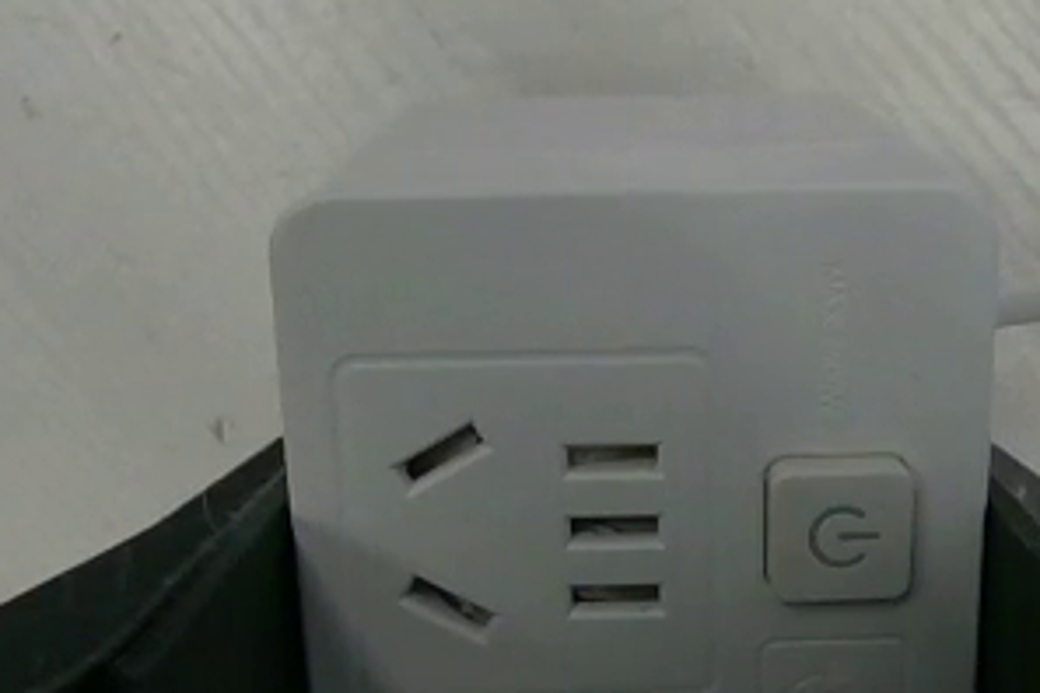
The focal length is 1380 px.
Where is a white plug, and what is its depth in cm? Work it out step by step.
Location: (639, 365)
Opposite edges: (293, 470), (986, 452)
Size in the image = √((986 - 293)² + (470 - 452)²) = 693 px
True size ≈ 5.4 cm
Depth = focal length × true size / size in the image = 1380 × 5.4 / 693 = 10.8 cm
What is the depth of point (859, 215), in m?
0.103
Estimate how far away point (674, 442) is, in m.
0.107
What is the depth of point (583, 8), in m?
0.201
